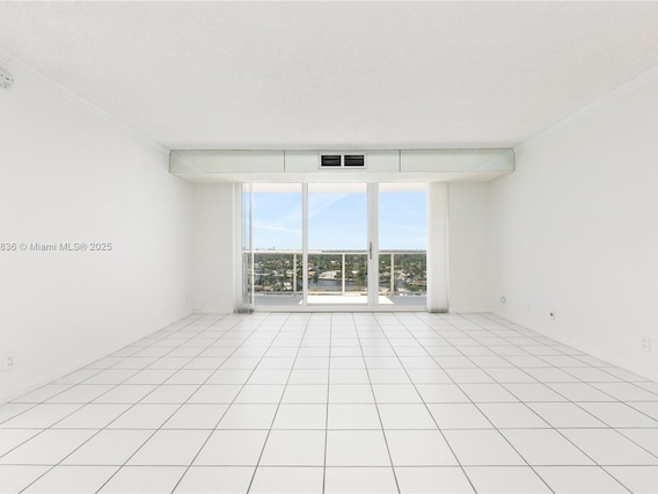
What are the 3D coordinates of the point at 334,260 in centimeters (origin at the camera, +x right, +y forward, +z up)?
(9, 584, -23)

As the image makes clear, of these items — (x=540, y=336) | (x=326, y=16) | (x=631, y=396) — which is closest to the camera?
(x=326, y=16)

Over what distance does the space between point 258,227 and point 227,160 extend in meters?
1.42

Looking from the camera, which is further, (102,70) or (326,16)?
(102,70)

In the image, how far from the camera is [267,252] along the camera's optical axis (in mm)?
5942

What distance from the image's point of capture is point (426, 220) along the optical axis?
557 centimetres

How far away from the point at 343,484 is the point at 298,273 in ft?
14.8

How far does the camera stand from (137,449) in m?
1.84

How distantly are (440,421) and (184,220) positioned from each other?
4.57 metres

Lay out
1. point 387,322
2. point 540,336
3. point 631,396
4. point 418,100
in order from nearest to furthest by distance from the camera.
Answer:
point 631,396
point 418,100
point 540,336
point 387,322

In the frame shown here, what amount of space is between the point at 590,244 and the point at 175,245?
5.11 metres

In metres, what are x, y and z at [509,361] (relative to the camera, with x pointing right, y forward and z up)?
(1.73, 3.17, -1.09)

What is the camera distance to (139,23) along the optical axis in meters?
2.09

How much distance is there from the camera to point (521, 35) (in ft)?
7.14

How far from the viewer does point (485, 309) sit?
5456mm

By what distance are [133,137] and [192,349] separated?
8.33ft

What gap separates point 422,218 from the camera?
18.8 feet

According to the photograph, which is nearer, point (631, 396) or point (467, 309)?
point (631, 396)

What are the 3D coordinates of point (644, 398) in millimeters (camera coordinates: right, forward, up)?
(2260, 2355, -1081)

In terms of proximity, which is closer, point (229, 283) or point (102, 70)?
point (102, 70)

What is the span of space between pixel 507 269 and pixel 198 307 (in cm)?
490

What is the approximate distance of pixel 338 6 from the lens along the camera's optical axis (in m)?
1.92

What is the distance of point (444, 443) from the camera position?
1863 mm
